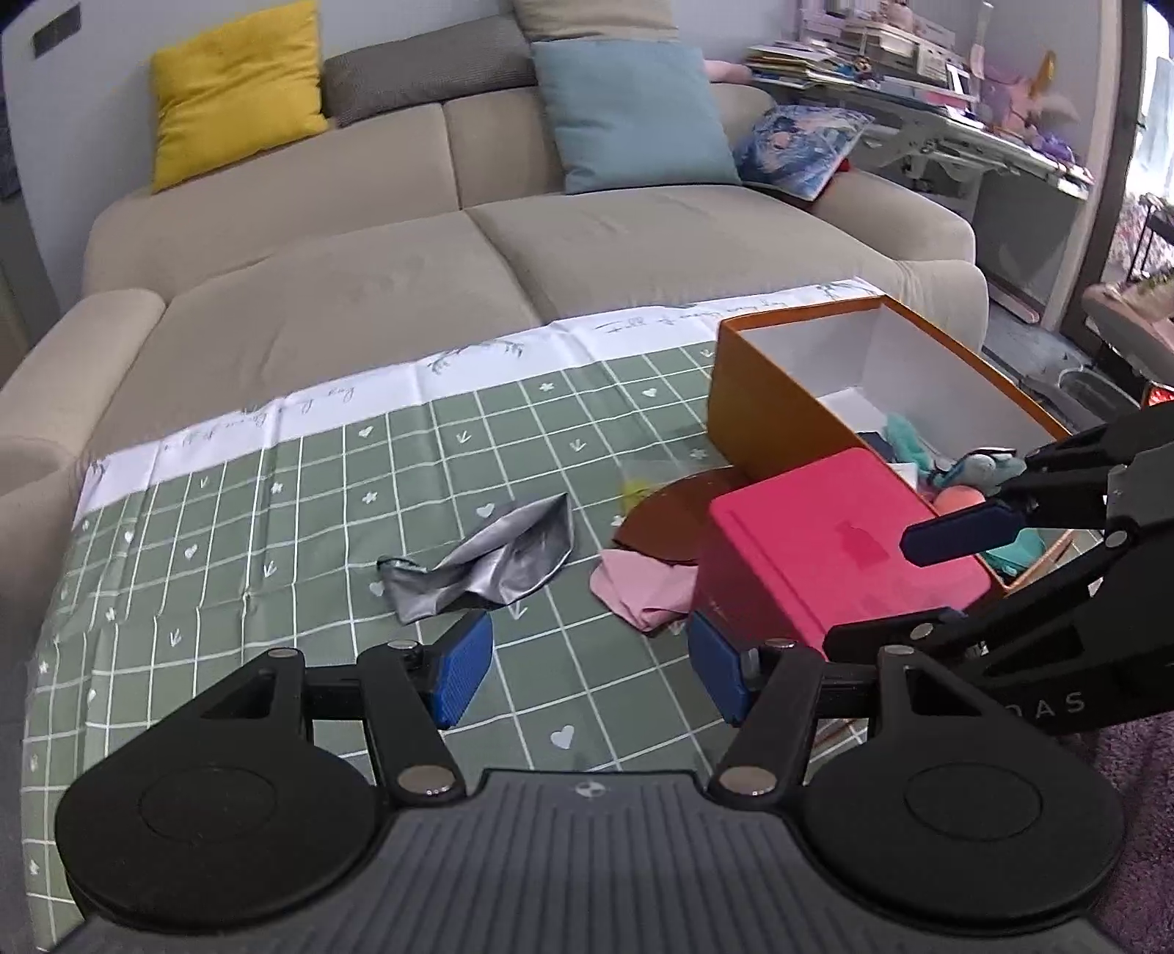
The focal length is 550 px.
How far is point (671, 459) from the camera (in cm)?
45.8
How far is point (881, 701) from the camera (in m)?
0.072
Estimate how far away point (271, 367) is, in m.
0.601
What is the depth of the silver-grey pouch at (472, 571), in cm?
38.4
